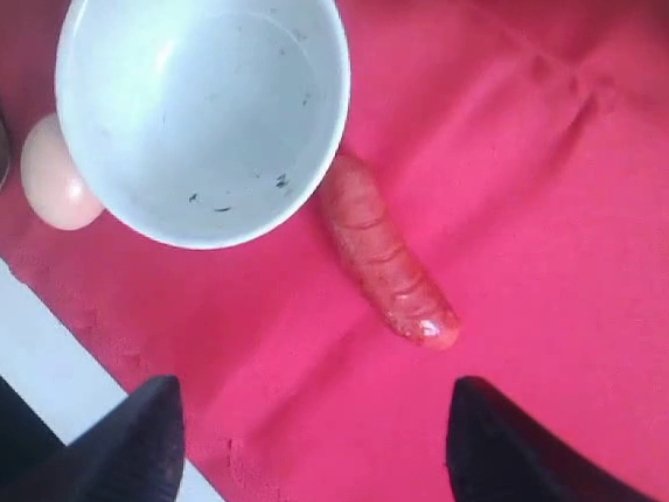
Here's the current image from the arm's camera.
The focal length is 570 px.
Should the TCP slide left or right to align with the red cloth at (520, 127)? right
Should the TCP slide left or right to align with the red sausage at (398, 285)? right
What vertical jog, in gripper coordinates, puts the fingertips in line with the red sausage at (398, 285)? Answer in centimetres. down by 2.1 centimetres
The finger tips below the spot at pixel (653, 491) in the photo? no
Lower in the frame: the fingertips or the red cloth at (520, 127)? the fingertips
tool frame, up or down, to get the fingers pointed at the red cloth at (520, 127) up
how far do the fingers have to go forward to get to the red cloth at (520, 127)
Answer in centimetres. around 13.9 centimetres
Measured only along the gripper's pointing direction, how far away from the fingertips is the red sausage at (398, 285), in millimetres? around 117 millimetres
